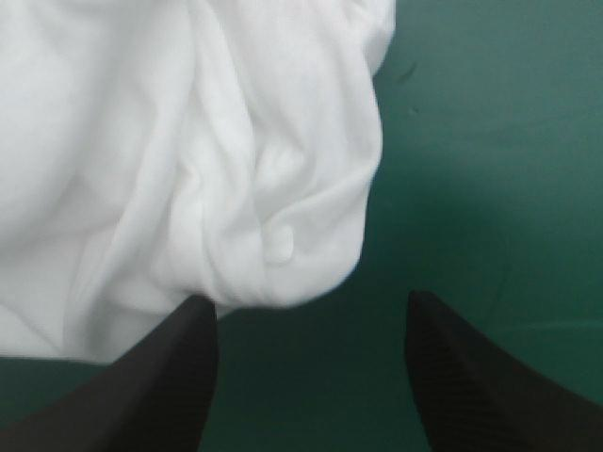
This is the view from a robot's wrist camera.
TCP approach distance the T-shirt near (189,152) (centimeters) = 0.7
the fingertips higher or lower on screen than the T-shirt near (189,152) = lower
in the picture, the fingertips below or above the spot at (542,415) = above
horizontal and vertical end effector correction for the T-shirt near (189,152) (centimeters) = 2.8 left / 4.5 up
